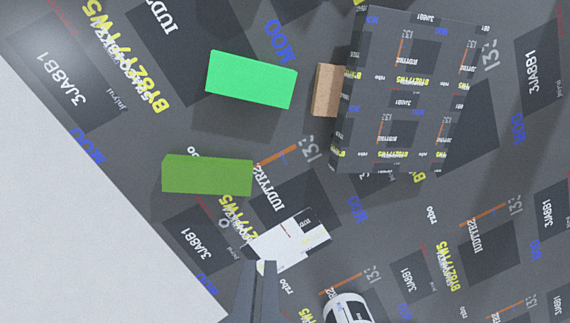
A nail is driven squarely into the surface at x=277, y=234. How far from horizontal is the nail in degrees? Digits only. 90
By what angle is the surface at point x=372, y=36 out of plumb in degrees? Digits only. 82
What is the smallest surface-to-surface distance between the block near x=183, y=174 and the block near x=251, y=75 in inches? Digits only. 2.2
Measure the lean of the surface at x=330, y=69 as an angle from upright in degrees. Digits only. 90
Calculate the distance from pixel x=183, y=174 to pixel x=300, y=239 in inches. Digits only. 5.5
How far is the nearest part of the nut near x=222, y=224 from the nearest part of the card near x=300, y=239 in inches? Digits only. 1.2
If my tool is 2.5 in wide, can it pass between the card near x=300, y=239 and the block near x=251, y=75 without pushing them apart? yes
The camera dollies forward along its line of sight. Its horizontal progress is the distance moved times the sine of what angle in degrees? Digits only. 24
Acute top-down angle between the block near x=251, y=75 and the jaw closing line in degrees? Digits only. 14
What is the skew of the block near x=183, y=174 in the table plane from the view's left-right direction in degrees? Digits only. 8
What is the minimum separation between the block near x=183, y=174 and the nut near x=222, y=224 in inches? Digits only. 1.3
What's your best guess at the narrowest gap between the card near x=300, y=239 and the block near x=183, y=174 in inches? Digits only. 2.1
